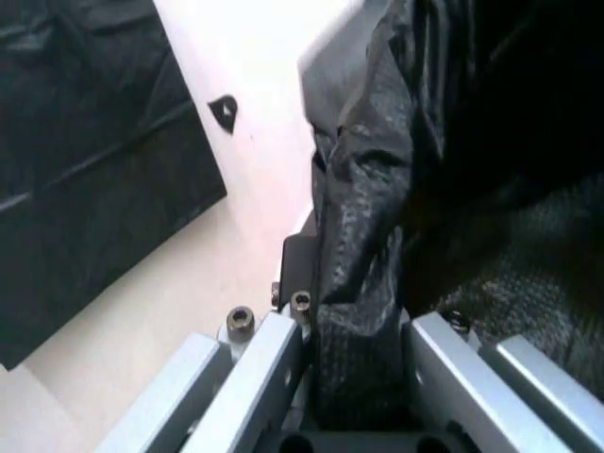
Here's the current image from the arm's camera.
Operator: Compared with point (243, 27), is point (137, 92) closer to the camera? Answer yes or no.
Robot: Yes
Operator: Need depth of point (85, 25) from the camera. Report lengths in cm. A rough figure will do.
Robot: 35 centimeters
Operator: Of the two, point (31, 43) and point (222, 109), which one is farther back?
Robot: Point (222, 109)
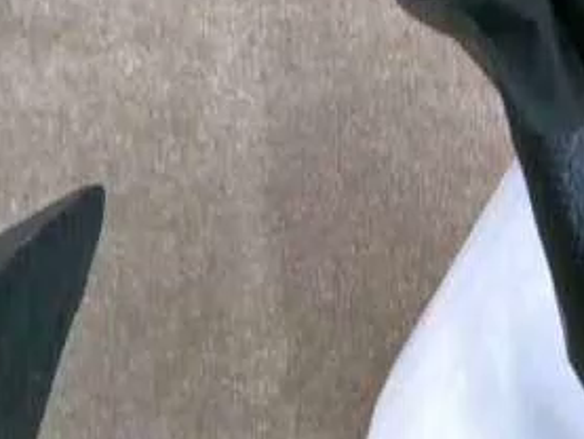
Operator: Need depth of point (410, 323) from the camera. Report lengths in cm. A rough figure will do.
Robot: 42 centimeters
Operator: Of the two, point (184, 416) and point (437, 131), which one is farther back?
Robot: Point (437, 131)
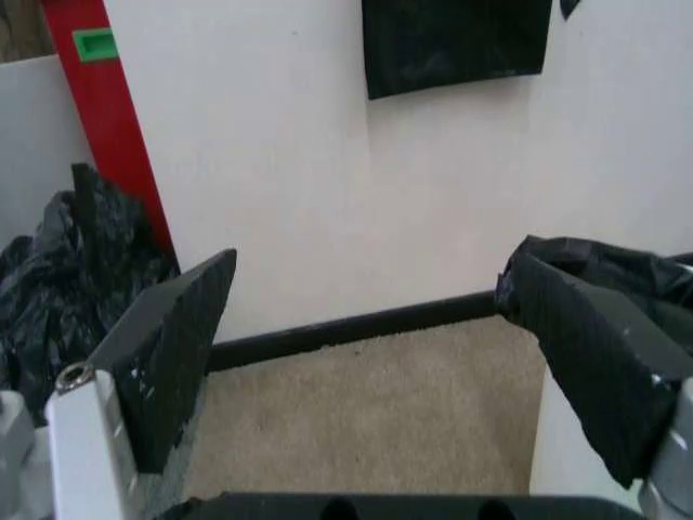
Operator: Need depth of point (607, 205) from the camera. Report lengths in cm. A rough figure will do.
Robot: 75 centimeters
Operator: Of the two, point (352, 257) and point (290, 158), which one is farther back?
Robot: Point (352, 257)
